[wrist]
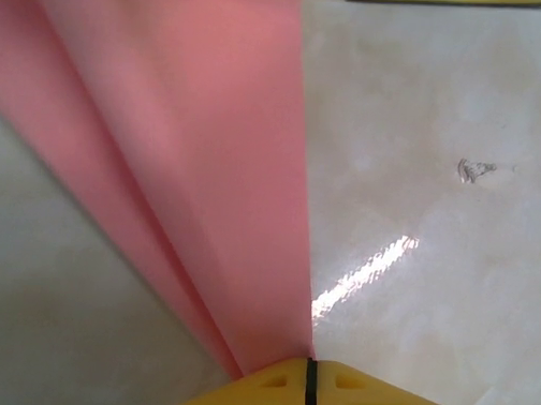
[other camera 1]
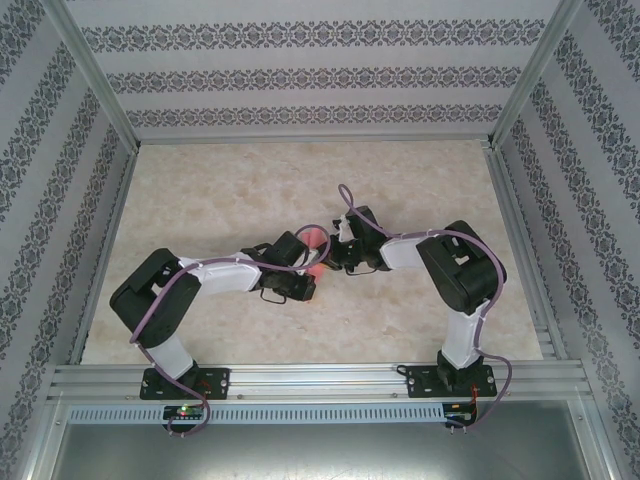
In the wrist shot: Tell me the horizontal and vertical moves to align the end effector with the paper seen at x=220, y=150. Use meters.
The offset is 0.018m to the left and 0.050m up.
